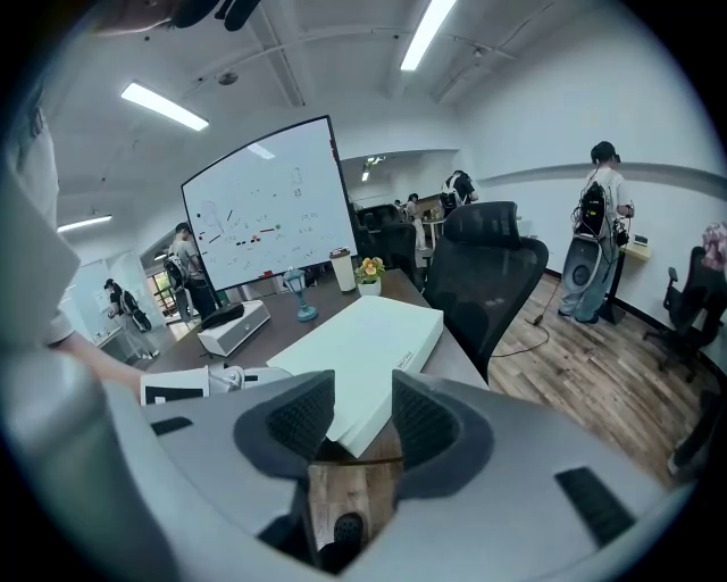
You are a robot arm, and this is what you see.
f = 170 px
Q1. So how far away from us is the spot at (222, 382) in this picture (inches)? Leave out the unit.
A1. 5.0

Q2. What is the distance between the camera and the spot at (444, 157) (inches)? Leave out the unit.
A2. 118.6

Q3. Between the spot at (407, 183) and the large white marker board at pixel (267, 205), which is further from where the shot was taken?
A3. spot at (407, 183)

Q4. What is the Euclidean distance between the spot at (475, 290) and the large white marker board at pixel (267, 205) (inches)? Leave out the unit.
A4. 47.5

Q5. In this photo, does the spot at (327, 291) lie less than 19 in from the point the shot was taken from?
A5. nope

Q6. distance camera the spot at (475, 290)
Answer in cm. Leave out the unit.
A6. 59.3

